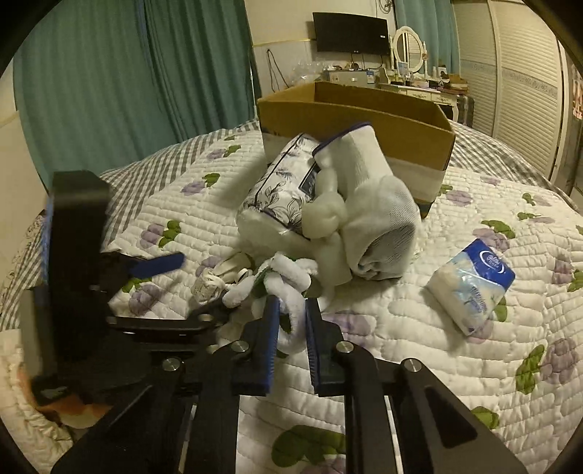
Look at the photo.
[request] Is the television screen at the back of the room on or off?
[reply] It looks off, as the screen is dark.
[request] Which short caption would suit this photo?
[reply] Robot gripper tidying items on a bed
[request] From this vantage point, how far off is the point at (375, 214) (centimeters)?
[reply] 12.8
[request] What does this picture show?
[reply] A black robotic gripper holds a bunched-up white item over a bed with a flowered quilt, near a pile of pale fabric items, a small packet and a box.
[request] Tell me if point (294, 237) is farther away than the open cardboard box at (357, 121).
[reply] No.
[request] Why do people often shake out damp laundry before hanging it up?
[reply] Shaking it out loosens creases and helps it dry with fewer wrinkles.
